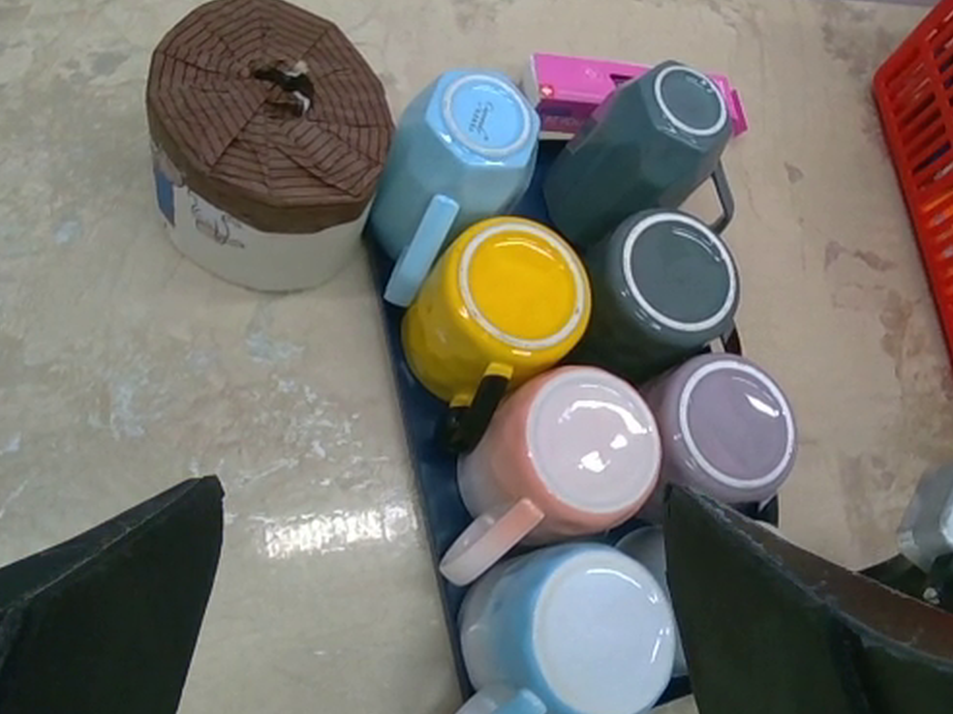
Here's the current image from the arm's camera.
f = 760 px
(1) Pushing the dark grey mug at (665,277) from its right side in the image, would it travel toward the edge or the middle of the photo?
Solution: The middle.
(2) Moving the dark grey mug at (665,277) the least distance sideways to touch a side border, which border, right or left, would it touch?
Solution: Right.
